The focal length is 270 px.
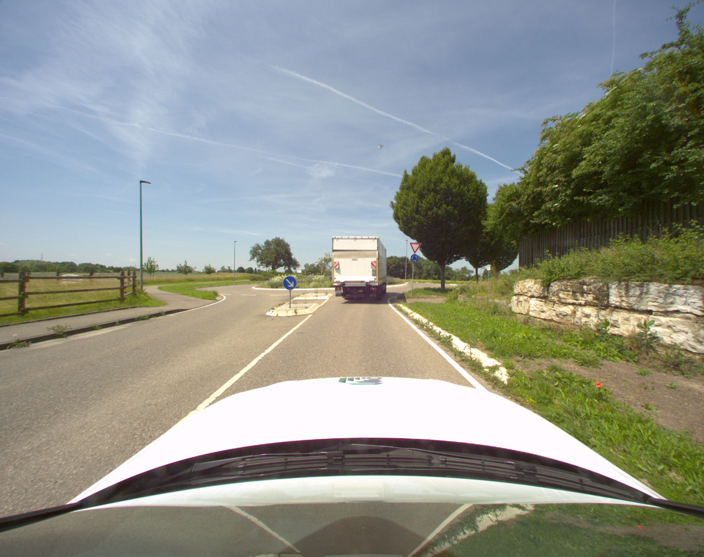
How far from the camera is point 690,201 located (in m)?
4.70

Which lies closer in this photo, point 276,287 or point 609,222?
point 609,222

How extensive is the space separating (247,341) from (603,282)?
24.4 ft

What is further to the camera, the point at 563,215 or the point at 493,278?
the point at 493,278

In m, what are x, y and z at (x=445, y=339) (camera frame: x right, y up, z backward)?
(2.04, -1.30, -5.75)

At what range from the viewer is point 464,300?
10651mm

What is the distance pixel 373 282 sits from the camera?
14.0 m

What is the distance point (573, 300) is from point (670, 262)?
1.82 metres

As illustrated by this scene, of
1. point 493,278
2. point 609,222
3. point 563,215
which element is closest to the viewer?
point 609,222

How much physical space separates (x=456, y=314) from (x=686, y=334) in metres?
5.19

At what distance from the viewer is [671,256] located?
4.21 metres

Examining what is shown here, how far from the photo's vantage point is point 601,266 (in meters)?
4.96

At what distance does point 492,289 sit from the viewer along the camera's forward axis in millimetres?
10223

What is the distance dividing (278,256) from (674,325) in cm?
7806

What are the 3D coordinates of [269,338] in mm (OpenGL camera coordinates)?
(-2039, -1463, -6675)

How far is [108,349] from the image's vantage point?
19.2ft

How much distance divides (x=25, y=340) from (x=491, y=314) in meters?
12.5

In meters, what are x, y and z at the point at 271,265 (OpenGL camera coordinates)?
(-23.57, 3.93, -78.85)

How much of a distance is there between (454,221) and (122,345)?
17284 mm

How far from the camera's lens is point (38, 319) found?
849cm

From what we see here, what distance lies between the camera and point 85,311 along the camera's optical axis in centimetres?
1009

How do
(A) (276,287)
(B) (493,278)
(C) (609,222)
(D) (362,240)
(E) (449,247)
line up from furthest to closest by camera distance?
(A) (276,287), (E) (449,247), (D) (362,240), (B) (493,278), (C) (609,222)

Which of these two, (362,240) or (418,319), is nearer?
(418,319)
